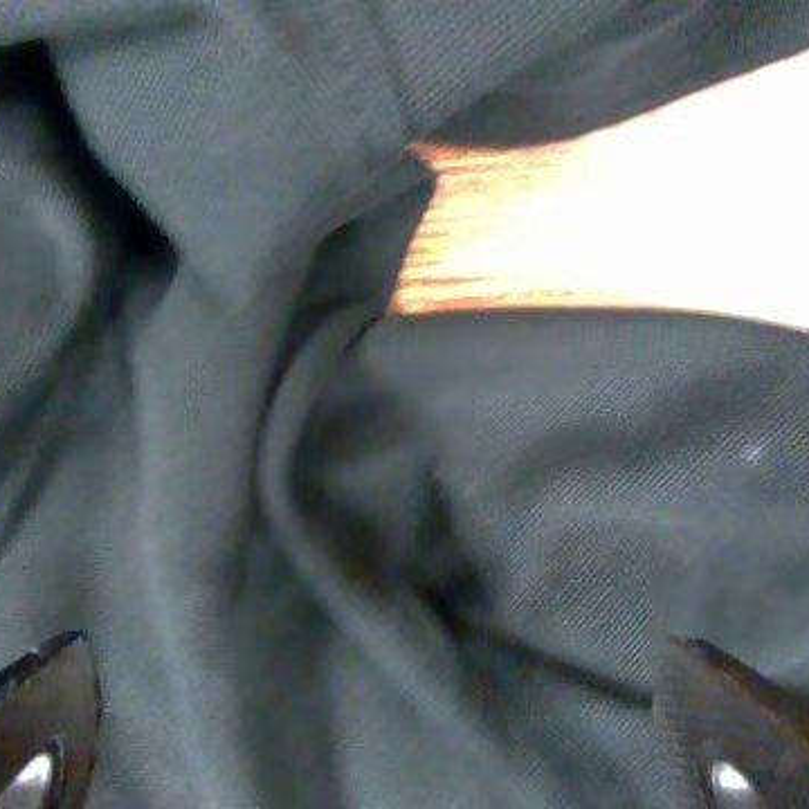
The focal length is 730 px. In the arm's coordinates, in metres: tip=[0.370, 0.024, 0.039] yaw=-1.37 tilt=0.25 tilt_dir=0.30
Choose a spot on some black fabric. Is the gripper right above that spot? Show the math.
Black fabric: pixel (68, 412)
Spot straight below the gripper: (400, 536)
Error right in the picture ≈ -0.066 m
Error up in the picture ≈ 0.024 m
Picture right, in the arm's axes = (cos(yaw), sin(yaw)) = (cos(-1.37), sin(-1.37)) = (0.199, -0.980)
Picture up, in the arm's axes = (-sin(yaw), cos(yaw)) = (0.980, 0.199)
Move = error right × picture right + error up × picture up = -0.066 × (0.199, -0.980) + 0.024 × (0.980, 0.199) = (0.010, 0.069) m
New position = tip + move = (0.370, 0.024) + (0.010, 0.069) = (0.380, 0.093) m
Length of the move = √(0.010² + 0.069²) = 0.070 m
Lined up (within 0.02 m)? 0.070 ≥ 0.02, so no
